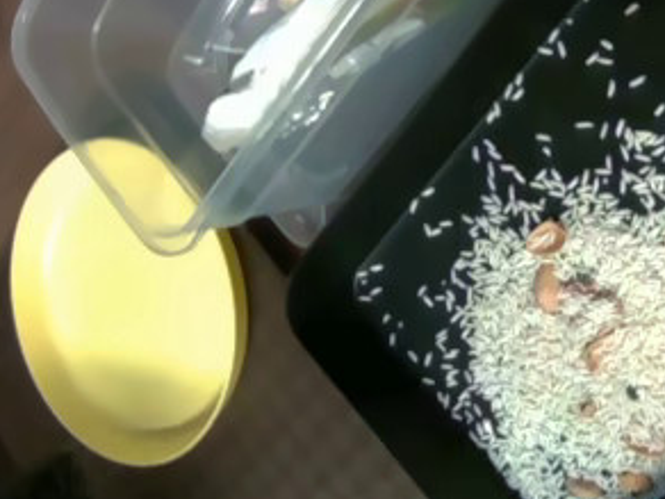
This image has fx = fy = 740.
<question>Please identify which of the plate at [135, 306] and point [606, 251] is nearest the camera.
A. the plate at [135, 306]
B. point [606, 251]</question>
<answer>B</answer>
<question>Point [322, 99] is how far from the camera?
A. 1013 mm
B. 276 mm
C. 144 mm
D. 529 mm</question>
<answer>B</answer>
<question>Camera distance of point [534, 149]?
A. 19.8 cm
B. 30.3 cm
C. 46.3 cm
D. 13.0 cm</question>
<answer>B</answer>
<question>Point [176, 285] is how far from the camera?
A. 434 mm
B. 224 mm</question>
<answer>A</answer>
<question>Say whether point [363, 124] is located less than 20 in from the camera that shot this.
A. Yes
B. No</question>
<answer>A</answer>
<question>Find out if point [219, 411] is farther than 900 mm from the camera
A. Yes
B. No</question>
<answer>B</answer>
